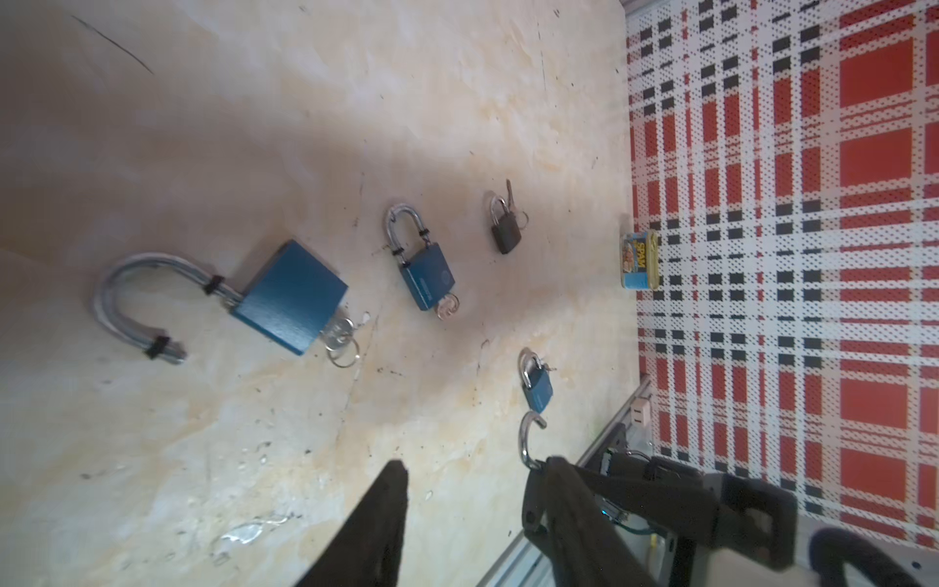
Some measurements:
If I poke the left side of the dark padlock at pixel (x=506, y=233), as seen in the image, does it move closer to the large blue padlock at pixel (x=288, y=304)?
A. no
B. yes
Answer:
A
If the large blue padlock at pixel (x=288, y=304) were pushed straight away from the dark padlock at pixel (x=506, y=233), which way would it move from the camera's view, right or left?
A. right
B. left
Answer:
B
